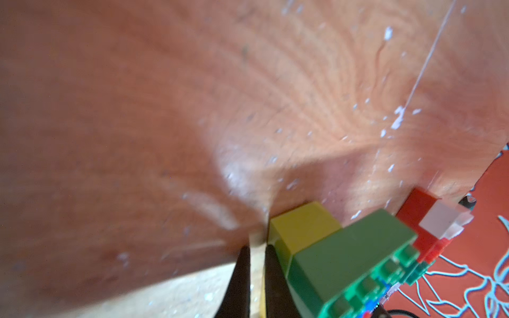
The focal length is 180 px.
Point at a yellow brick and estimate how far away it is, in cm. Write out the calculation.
Pixel: (303, 225)
Opposite edges: (275, 248), (324, 208)
Size in the image = sqrt((324 - 275)^2 + (248 - 208)^2) = 63 px
Real size: about 3.4 cm
Distance from the camera = focal length * real size / size in the image = 180 * 3.4 / 63 = 9.7 cm
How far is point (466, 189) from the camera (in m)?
0.396
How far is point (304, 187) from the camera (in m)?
0.096
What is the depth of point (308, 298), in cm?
7.3
